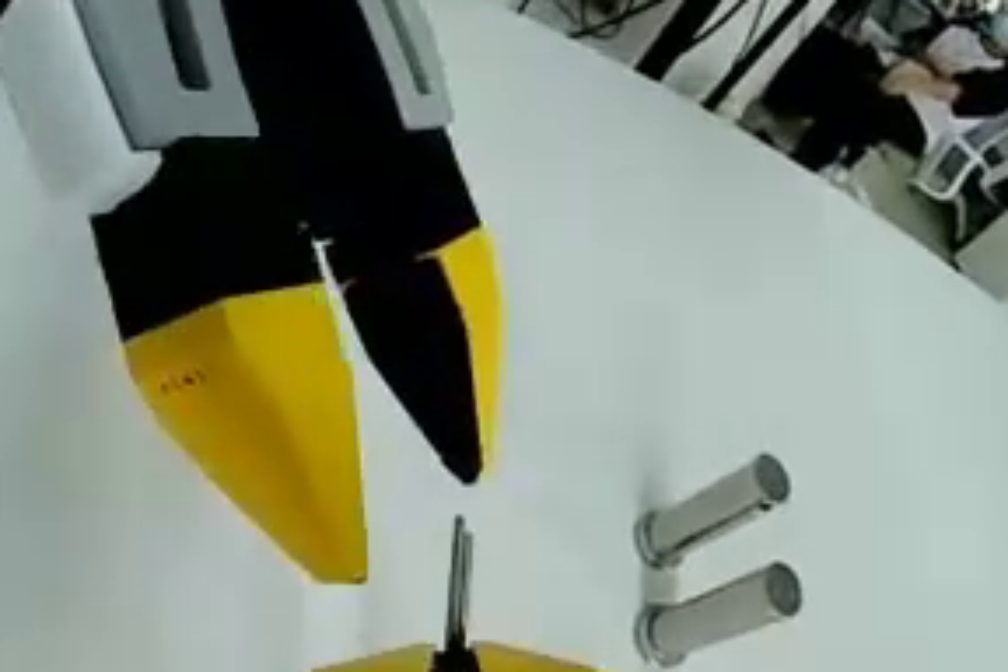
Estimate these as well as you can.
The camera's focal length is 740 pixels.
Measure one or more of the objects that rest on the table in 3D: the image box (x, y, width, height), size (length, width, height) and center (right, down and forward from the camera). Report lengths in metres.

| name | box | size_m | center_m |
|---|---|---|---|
| metal cylinder | [634, 564, 168, 104] | [0.022, 0.016, 0.064] | [0.073, 0.097, 0.239] |
| metal cylinder | [634, 455, 157, 115] | [0.020, 0.017, 0.064] | [0.074, 0.066, 0.262] |

